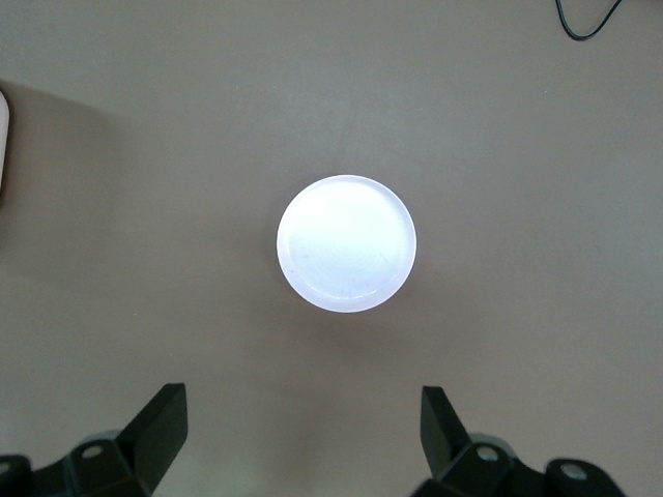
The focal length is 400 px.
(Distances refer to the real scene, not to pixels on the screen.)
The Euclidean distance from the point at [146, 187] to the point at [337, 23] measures 329 mm.
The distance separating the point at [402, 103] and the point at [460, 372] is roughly 377 mm.
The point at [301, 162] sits 528 mm from the camera.
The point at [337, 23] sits 499 mm from the camera.
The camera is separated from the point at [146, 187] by 540 mm.
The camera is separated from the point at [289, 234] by 534 mm.
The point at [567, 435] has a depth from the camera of 576 mm.
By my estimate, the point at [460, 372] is 566 mm from the camera.
